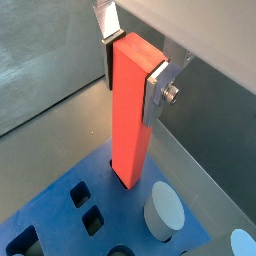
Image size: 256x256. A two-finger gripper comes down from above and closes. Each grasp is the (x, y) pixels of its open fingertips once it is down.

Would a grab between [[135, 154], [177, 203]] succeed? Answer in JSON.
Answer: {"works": false, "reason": "slips"}

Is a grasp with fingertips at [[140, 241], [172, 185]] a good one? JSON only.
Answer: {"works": true}

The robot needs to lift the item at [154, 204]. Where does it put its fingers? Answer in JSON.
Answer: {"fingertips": [[131, 195], [191, 230]]}

